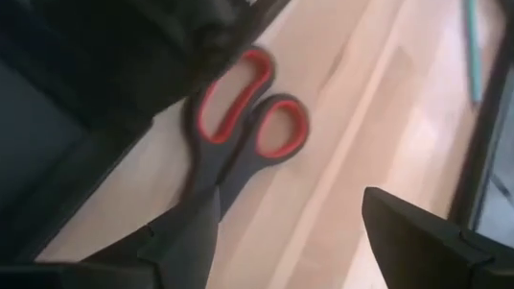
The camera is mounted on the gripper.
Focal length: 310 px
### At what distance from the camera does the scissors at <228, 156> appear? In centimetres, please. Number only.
17.1

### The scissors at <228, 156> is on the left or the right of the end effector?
left

